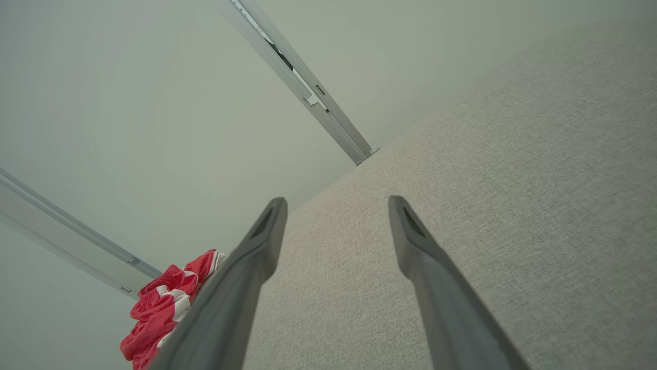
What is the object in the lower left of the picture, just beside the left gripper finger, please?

Crumpled red and white fabric

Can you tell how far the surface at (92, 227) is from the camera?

~0.976 metres.

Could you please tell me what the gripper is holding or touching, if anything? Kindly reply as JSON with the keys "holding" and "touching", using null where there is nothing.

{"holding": null, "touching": null}

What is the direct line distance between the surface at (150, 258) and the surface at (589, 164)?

~1.325 metres.

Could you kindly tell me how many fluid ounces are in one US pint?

There are 16 US fluid ounces in one US pint.

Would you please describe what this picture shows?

A tilted view from a gripper shows its two open grey fingers over a plain greyish surface, with crumpled red and white fabric at the lower left and a pale wall with metal strips behind.

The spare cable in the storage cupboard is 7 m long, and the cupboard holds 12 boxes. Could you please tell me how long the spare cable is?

The spare cable is 7 m long.

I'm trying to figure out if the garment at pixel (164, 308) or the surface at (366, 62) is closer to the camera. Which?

The garment at pixel (164, 308).

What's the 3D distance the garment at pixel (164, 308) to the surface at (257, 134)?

~0.505 metres.

